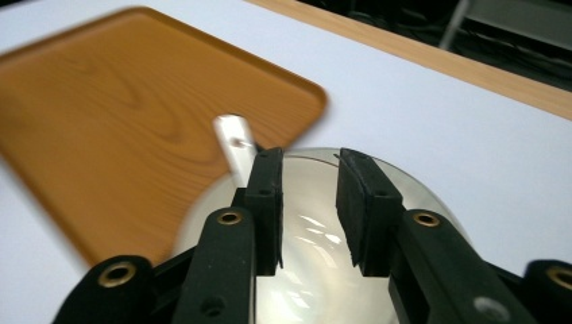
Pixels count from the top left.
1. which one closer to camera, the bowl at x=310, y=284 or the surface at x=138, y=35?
the bowl at x=310, y=284
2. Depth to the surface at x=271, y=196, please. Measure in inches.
2.9 in
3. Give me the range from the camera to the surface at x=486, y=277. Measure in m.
0.053 m
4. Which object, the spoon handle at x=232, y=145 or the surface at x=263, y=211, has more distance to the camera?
the spoon handle at x=232, y=145
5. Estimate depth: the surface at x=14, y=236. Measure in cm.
22.7 cm
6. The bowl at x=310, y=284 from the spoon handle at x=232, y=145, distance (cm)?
9.5 cm
